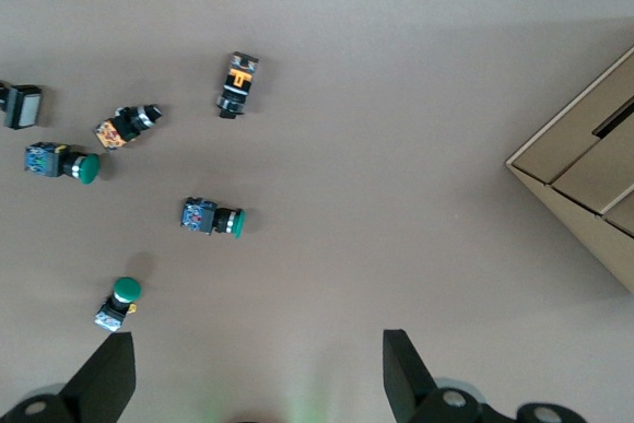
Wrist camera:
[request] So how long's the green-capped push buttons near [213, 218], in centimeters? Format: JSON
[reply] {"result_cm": 8.1}
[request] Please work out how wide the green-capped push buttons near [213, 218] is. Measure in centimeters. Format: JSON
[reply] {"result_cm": 3.9}
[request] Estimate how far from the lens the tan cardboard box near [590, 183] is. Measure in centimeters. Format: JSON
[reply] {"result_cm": 42.2}
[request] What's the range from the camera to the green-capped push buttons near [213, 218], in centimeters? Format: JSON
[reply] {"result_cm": 54.7}
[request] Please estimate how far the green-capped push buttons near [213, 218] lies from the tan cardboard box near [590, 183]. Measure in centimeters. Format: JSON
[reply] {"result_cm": 42.2}
